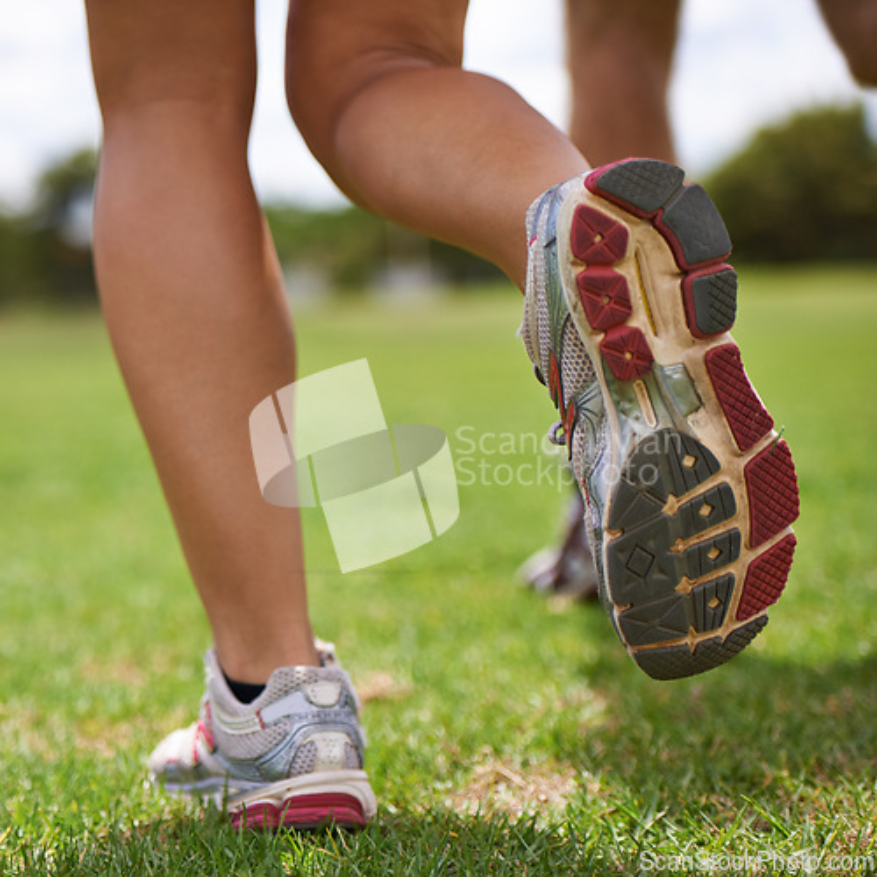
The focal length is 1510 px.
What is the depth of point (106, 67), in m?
0.91
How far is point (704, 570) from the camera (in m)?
0.79
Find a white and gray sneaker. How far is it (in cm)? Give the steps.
Location: (274, 751)
Edge pixels: (149, 756), (363, 749)
Span in pixels = √((363 - 149)² + (756 - 749)²) = 214 px
Actual span ≈ 13.0 cm
Distance = focal length × actual span / span in pixels = 1510 × 13.0 / 214 = 91.7 cm
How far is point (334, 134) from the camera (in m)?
0.94
